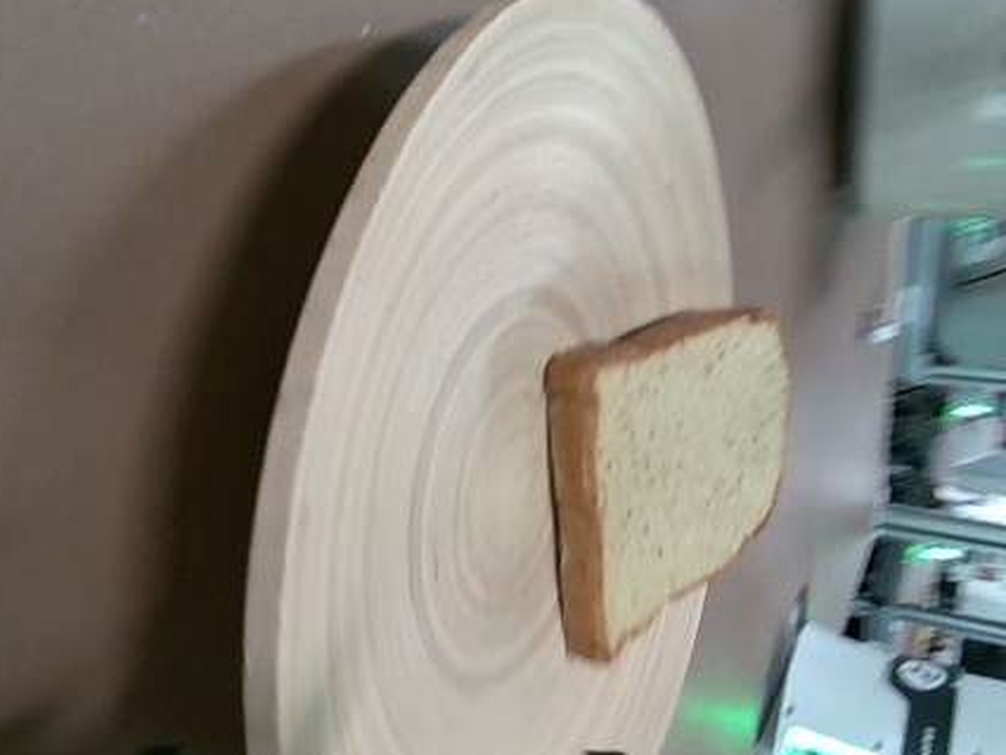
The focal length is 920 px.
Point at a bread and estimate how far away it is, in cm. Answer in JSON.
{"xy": [671, 413], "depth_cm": 31.9}
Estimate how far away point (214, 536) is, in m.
0.195
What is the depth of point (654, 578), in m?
0.333
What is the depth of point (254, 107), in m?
0.190
